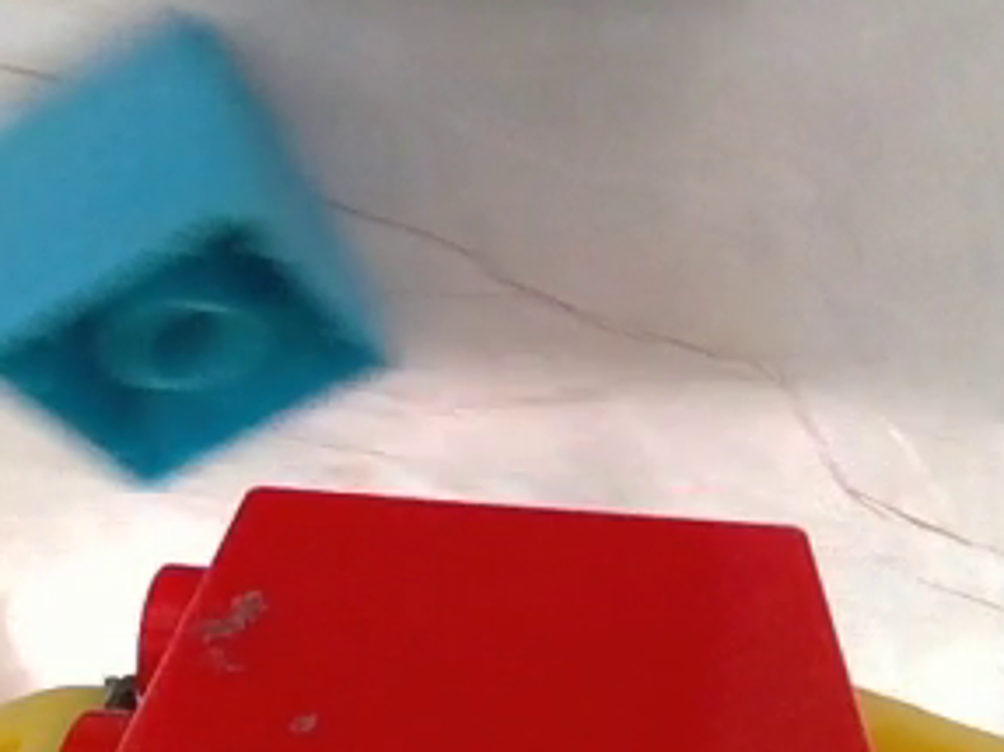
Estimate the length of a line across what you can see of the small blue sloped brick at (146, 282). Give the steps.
True span ≈ 4.0 cm
Edges: (46, 95), (231, 440)
Apparent span = sqrt((231 - 46)^2 + (440 - 95)^2) = 391 px
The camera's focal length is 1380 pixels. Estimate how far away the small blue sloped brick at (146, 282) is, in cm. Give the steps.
Distance from the camera = focal length * true span / apparent span = 1380 * 4.0 / 391 = 14.1 cm
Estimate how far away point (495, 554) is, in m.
0.086
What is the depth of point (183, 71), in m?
0.134
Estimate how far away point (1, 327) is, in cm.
12.5
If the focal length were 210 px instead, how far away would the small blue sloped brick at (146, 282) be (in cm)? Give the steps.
Distance from the camera = focal length * true span / apparent span = 210 * 4.0 / 391 = 2.1 cm
